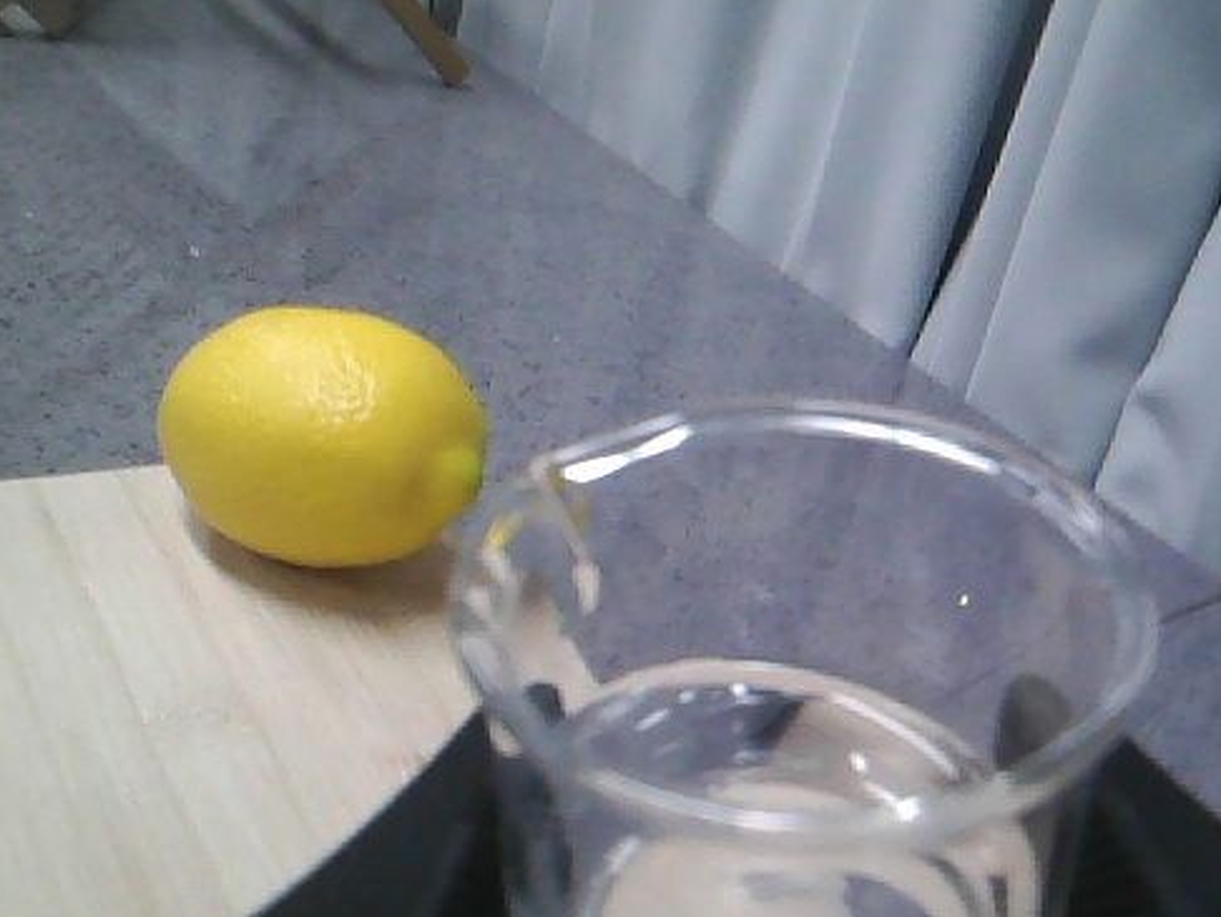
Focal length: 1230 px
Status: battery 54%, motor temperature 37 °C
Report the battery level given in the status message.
The battery level is 54%.
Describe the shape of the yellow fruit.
The yellow fruit is oval, with a small nub at one end.
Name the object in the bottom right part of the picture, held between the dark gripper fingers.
It is a clear glass beaker with a pouring lip.
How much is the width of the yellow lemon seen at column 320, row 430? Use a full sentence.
A grasp on the yellow lemon seen at column 320, row 430 requires a jaw opening of about 0.078 metres.
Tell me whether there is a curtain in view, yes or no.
Yes, there is.
